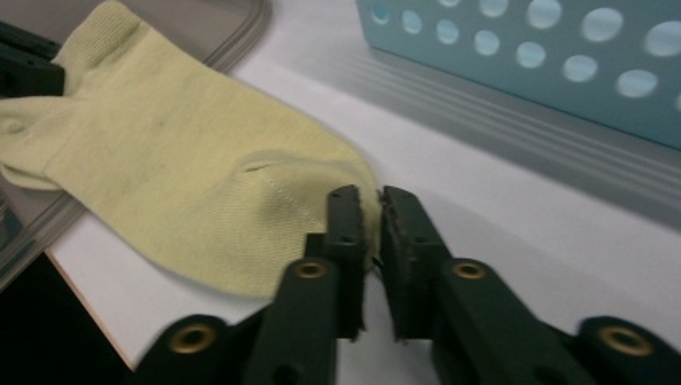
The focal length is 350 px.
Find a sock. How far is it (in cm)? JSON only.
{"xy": [183, 183], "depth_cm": 13.0}
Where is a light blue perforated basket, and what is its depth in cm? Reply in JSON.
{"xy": [564, 66], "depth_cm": 10.8}
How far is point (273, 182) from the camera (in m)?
0.10
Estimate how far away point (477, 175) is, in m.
0.12
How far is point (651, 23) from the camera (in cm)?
8.5
